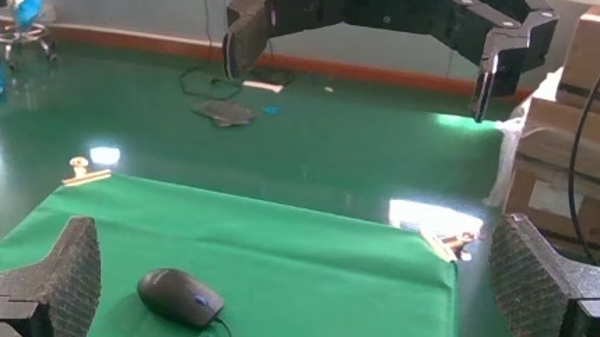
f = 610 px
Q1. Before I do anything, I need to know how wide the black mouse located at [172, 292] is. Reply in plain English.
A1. In reality, the black mouse located at [172, 292] is 5.6 centimeters wide.

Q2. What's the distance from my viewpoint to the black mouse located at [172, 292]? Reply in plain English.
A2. The distance between the lens and the black mouse located at [172, 292] is 70.4 centimeters.

